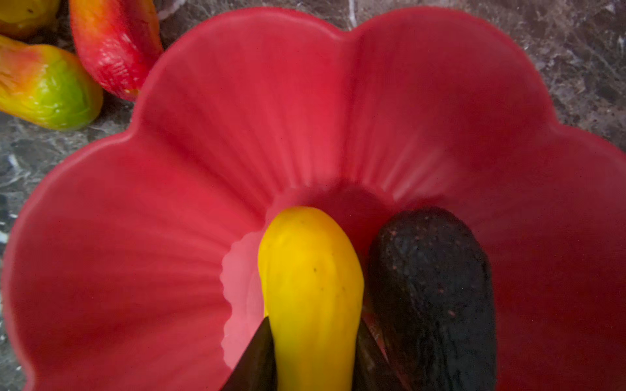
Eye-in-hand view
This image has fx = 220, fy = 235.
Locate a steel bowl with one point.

not in this picture

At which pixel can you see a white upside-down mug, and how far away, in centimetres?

not found

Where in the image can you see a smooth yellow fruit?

(310, 270)

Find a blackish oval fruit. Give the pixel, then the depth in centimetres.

(430, 287), 8.9 cm

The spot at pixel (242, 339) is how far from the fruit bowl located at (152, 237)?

about 7.1 cm

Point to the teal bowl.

not in view

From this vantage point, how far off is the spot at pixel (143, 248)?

about 10.1 cm

